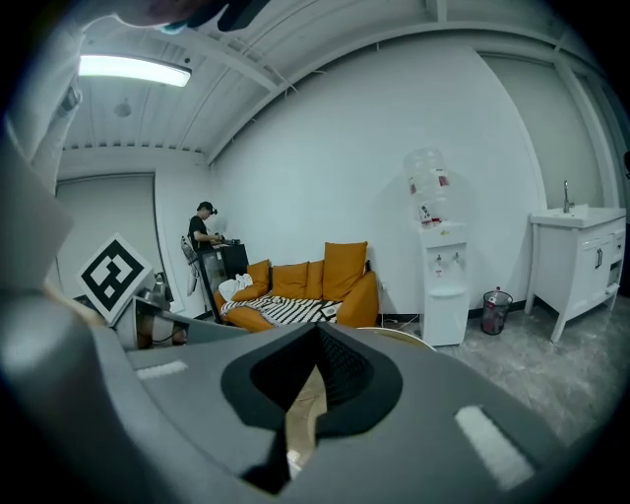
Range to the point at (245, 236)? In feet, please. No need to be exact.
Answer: 6 feet
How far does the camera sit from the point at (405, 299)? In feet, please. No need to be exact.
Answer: 4 feet
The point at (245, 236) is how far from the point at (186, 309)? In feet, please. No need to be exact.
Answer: 5 feet
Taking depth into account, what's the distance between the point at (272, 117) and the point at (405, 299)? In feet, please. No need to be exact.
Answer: 8 feet
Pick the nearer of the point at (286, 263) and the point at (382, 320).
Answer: the point at (382, 320)
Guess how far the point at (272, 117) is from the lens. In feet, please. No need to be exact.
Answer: 5 feet
